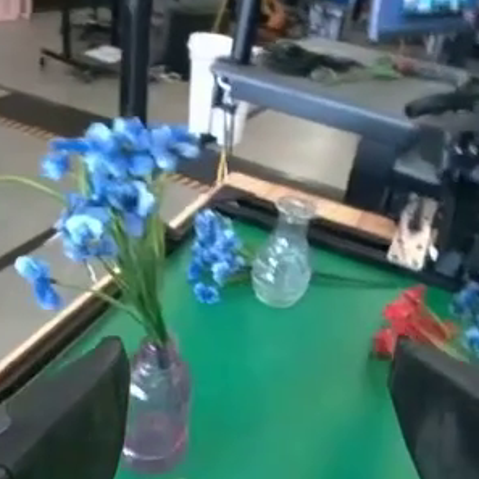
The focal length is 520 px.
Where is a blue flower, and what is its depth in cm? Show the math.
Pixel: (29, 266)
Endpoints: (24, 257), (57, 307)
Size in the image = sqrt((57 - 24)^2 + (307 - 257)^2) = 60 px
True size ≈ 3.5 cm
Depth = focal length * true size / size in the image = 520 * 3.5 / 60 = 30.3 cm
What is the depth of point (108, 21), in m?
4.754
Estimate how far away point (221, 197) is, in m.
0.868
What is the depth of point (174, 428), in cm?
43.5
